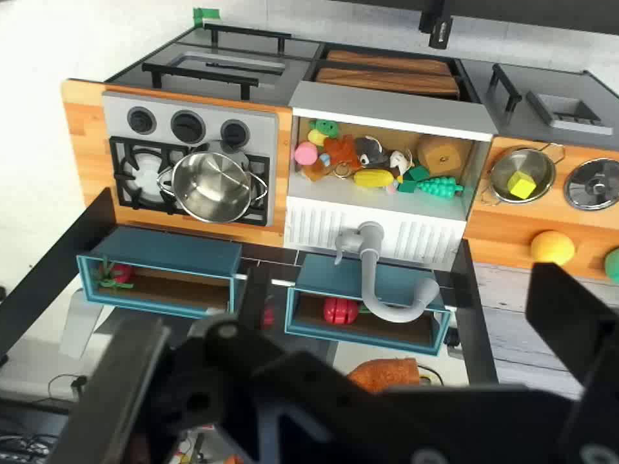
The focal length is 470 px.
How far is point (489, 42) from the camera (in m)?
1.185
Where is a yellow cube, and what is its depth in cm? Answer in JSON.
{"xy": [520, 184], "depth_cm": 77.8}
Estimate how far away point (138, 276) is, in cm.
94.8
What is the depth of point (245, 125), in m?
0.794
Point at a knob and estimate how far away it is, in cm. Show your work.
Position in the image: (187, 124)
Edge pixels: (171, 127), (204, 127)
Span in pixels = 204 - 171 = 33 px
Physical span ≈ 5.6 cm
Distance from the camera = focal length * physical span / span in pixels = 470 * 5.6 / 33 = 79.8 cm
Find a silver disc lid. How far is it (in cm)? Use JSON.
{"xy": [597, 184], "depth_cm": 77.5}
